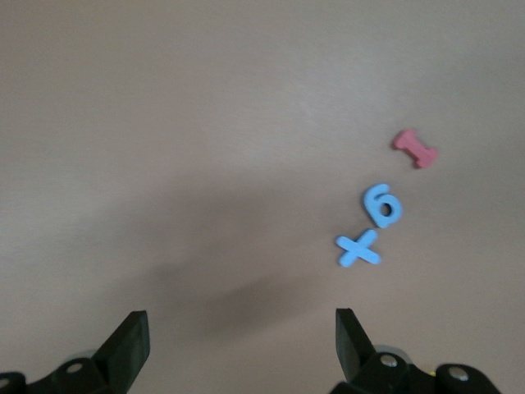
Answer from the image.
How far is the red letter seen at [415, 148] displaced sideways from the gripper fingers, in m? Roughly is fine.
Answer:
Right: 0.13 meters.
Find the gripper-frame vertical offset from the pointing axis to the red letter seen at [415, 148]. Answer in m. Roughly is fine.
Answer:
Up: 0.09 meters.
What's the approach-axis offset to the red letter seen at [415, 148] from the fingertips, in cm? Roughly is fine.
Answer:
9 centimeters.
